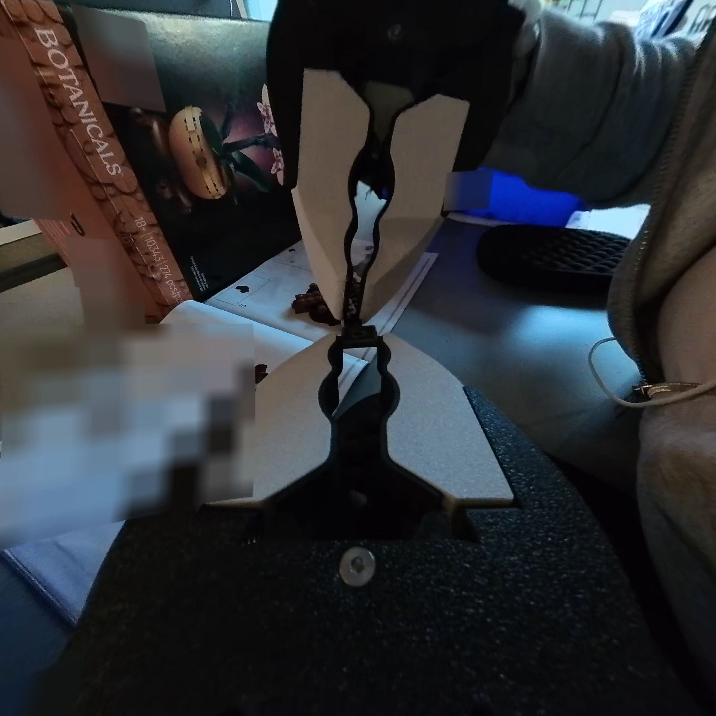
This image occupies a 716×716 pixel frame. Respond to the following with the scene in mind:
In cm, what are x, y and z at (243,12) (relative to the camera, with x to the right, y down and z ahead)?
(-13.1, -39.6, 34.4)

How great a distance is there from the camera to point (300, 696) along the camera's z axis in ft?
0.124

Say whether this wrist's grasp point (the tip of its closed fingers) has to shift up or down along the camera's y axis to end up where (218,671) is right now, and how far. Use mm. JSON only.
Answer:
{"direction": "down", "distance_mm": 50}

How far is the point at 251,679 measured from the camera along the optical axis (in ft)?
0.128

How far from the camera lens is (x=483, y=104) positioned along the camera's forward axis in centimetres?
11.3

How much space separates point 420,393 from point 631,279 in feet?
0.474

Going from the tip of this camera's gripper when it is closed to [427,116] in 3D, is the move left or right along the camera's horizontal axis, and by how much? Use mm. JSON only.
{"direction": "right", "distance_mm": 26}

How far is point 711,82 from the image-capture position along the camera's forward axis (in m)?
0.119

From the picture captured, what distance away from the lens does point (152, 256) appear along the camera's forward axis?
0.239 meters

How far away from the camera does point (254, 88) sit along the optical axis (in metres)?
0.262

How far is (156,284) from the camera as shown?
0.819 feet

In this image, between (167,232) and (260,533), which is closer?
(260,533)

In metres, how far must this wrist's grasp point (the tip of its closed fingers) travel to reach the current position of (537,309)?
0.225

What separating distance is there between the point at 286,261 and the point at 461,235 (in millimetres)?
232

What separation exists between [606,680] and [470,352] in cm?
21.8

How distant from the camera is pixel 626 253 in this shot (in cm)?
15.8

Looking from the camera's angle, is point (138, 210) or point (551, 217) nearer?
point (138, 210)

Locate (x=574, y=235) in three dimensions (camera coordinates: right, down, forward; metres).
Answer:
(0.256, -0.145, 0.354)

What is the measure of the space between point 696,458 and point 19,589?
0.271 metres

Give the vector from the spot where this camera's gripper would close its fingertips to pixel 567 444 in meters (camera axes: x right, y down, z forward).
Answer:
(0.130, 0.062, 0.043)

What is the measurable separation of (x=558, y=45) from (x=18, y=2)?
0.913 ft

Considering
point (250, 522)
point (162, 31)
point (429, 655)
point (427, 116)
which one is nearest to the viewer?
point (429, 655)

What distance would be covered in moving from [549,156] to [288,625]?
11.18 inches

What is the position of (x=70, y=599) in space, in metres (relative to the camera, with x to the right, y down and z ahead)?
(-0.128, 0.108, 0.134)

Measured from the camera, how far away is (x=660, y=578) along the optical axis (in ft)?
0.418

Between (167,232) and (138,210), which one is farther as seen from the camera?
(167,232)

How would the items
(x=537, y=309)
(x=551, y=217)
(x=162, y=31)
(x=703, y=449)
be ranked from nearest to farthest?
(x=703, y=449), (x=162, y=31), (x=537, y=309), (x=551, y=217)
